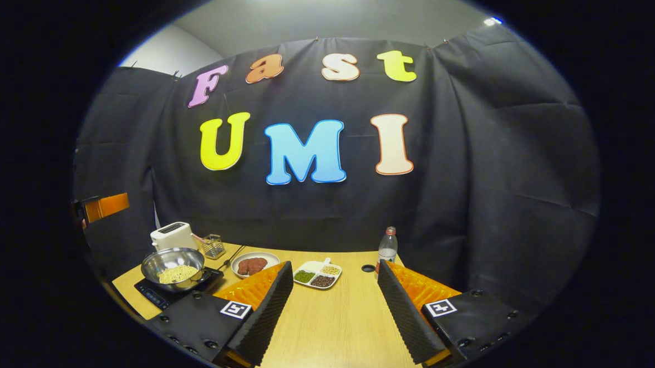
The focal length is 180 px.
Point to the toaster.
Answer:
(172, 235)

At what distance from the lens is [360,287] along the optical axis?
475 mm

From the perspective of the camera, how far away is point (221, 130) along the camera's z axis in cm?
76.8

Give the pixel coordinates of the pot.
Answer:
[172, 266]

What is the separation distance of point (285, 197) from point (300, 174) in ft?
0.43

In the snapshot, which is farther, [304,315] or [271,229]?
[271,229]

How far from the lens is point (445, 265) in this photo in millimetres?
658

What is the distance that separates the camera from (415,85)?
0.67m

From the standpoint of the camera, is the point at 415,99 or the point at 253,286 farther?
the point at 415,99

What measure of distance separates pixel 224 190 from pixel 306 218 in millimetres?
450

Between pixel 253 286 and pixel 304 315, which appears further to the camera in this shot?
pixel 304 315

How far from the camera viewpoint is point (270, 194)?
0.78m

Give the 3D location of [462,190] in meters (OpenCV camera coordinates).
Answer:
(0.612, 0.027, 0.641)

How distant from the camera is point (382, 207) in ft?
2.45

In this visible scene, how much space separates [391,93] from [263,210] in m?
0.86

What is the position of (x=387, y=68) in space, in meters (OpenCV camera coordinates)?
(0.287, -0.658, 0.673)

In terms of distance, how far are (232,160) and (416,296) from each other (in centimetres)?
88.7

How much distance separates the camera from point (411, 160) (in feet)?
2.35

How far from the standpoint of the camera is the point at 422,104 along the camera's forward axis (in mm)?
674

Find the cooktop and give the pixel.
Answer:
(162,294)
